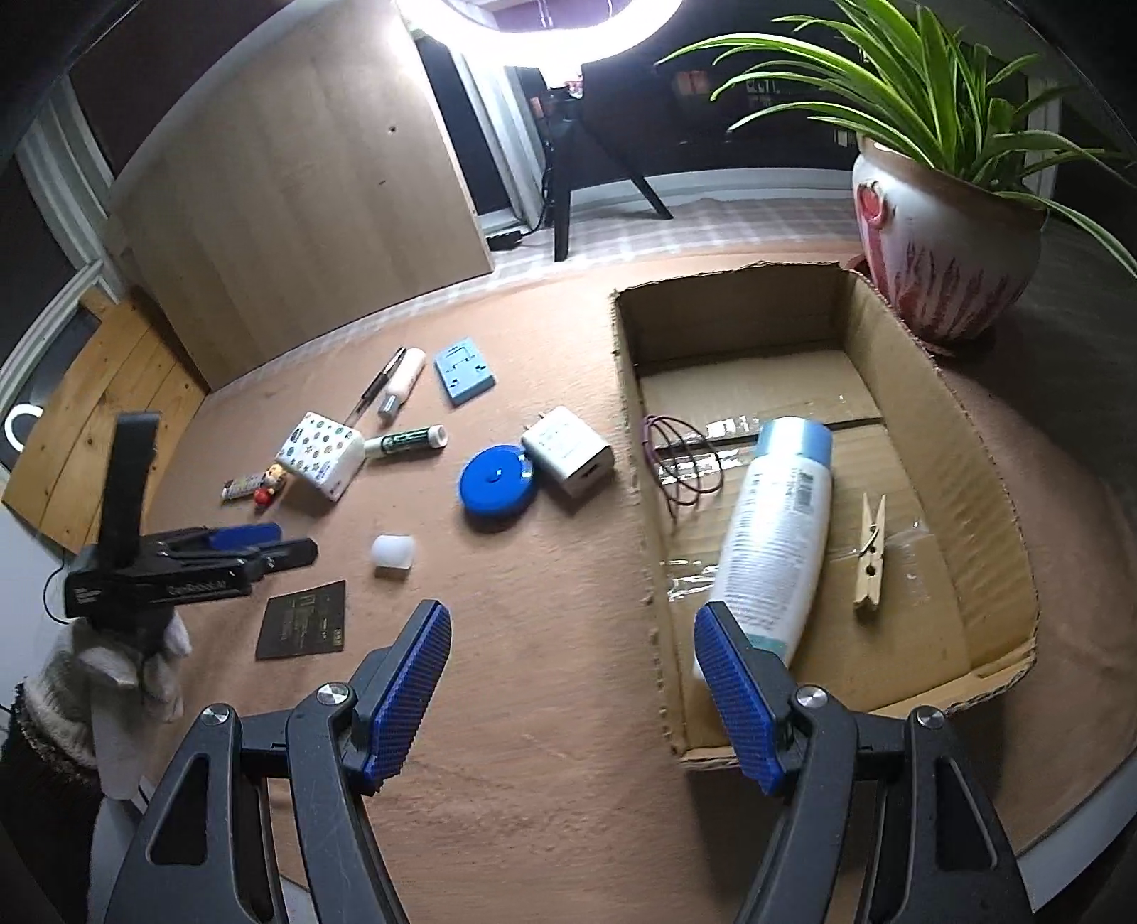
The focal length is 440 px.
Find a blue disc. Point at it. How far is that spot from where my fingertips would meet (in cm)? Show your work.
Where the fingertips would meet: pixel (573, 613), depth ≈ 12.9 cm
Blue disc: pixel (494, 489), depth ≈ 26.3 cm
Ahead = object depth - fingertip depth = 26.3 - 12.9 = 13.4 cm
Right of the fingertips ≈ -4.6 cm
Down from the fingertips ≈ -3.8 cm
Straight-line distance = √(ahead² + right² + down²) = √(13.4² + (-4.6)² + (-3.8)²) = 14.7 cm
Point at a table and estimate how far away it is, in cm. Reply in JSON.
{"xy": [541, 711], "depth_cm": 19.9}
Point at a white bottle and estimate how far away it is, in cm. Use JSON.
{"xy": [772, 541], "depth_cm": 17.7}
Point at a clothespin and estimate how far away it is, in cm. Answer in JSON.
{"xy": [871, 562], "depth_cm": 17.1}
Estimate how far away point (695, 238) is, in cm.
39.8
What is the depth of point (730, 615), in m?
0.103
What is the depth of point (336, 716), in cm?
6.6
